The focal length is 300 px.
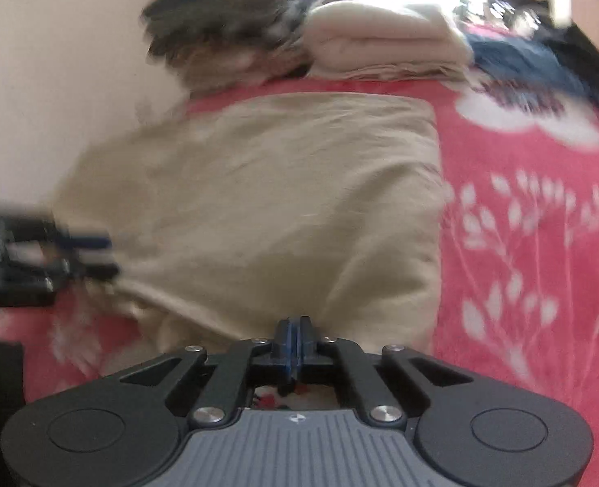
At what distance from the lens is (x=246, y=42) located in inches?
14.26

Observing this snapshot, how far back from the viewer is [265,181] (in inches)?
8.34

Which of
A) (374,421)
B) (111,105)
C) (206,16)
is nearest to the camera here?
(374,421)

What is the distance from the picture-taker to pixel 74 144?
2.745 feet

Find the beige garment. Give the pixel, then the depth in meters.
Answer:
(280, 203), 0.195 meters

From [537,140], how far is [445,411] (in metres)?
0.283

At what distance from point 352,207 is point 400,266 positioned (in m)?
0.047

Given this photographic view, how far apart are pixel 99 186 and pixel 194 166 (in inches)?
5.73

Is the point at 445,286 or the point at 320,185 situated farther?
the point at 320,185

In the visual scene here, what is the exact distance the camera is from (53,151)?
2.514 ft

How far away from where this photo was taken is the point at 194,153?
0.265m

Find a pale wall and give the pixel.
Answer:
[57, 77]

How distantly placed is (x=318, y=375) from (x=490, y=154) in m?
0.230

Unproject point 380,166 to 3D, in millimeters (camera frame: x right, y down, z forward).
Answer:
(53, -51, 190)

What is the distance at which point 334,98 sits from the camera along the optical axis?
10.09 inches

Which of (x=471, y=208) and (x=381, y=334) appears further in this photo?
(x=471, y=208)

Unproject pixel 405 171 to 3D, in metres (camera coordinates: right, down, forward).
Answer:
(0.068, -0.047, 0.183)

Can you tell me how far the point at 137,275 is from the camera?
196 mm

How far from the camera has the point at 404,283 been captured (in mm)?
142
